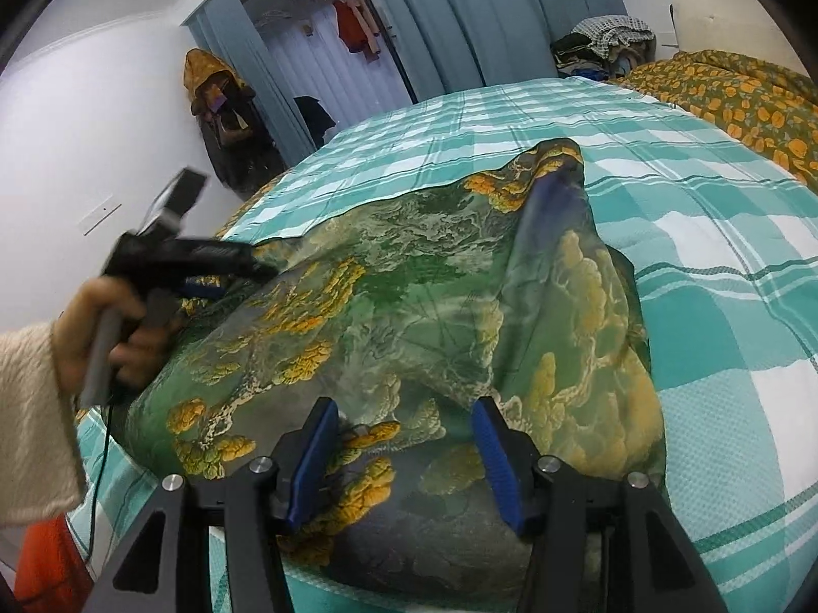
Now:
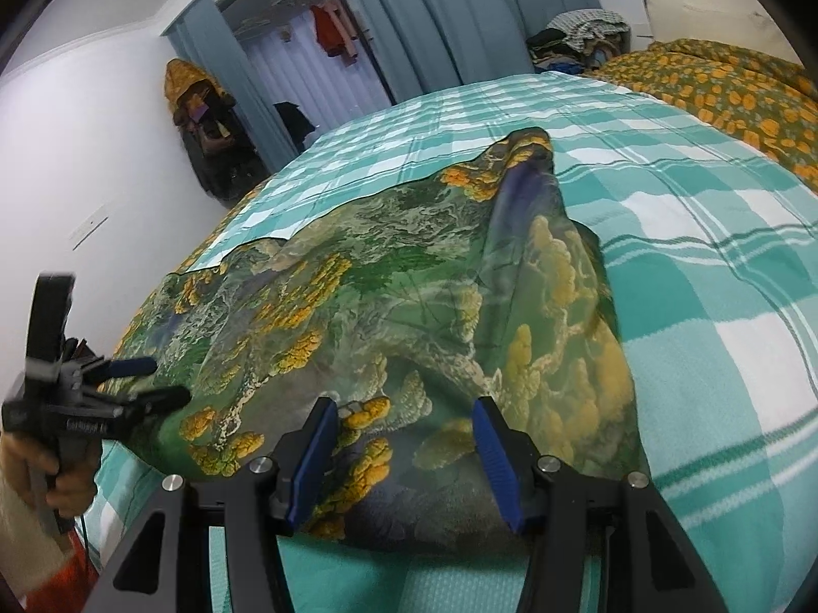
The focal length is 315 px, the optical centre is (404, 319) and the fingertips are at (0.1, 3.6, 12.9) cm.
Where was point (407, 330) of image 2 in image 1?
[423, 353]
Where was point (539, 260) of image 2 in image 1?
[568, 281]
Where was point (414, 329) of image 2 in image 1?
[431, 352]
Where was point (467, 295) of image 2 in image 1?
[488, 313]
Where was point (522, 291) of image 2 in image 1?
[548, 314]
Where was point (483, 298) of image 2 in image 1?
[504, 316]
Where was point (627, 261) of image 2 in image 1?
[663, 295]
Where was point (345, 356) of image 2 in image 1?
[355, 374]
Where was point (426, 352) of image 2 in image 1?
[444, 379]
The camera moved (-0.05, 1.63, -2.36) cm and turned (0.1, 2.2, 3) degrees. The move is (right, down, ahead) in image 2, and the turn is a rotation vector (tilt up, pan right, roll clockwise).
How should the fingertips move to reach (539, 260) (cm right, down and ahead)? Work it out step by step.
Same point in image 1: (568, 281)
Lens distortion: too large to triangulate
Depth ≈ 13.5 cm
Right of the camera ≈ 6.3 cm
Down from the camera ≈ -2.8 cm
Offset = (right, down, depth) − fingertips = (6.3, -2.8, 13.5) − (0.1, 3.6, 12.9) = (6.2, -6.4, 0.6) cm
Between the fingers? no
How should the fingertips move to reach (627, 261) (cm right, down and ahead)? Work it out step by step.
Same point in image 1: (663, 295)
Lens distortion: too large to triangulate
Depth ≈ 17.6 cm
Right of the camera ≈ 15.6 cm
Down from the camera ≈ -4.1 cm
Offset = (right, down, depth) − fingertips = (15.6, -4.1, 17.6) − (0.1, 3.6, 12.9) = (15.5, -7.7, 4.7) cm
Between the fingers? no
